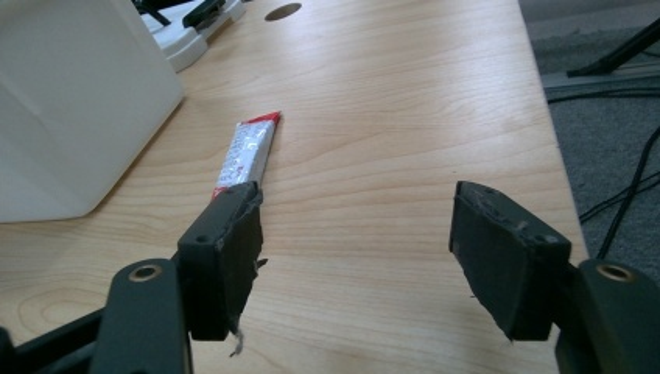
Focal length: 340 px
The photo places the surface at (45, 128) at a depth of 20.0 centimeters.
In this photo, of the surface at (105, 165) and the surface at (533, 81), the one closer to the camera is the surface at (533, 81).
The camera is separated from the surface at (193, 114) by 29.2 centimeters.
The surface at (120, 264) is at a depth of 18.9 centimeters.
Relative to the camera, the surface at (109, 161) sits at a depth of 23.9 centimeters.
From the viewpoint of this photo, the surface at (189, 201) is 20.9 centimeters away.
